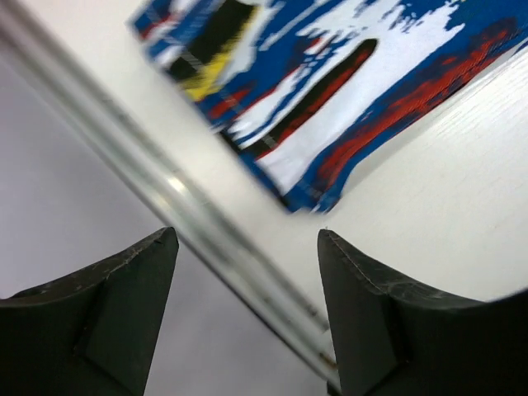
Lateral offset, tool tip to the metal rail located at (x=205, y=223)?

3.2 cm to the left

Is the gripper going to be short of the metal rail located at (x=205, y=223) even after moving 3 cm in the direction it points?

yes

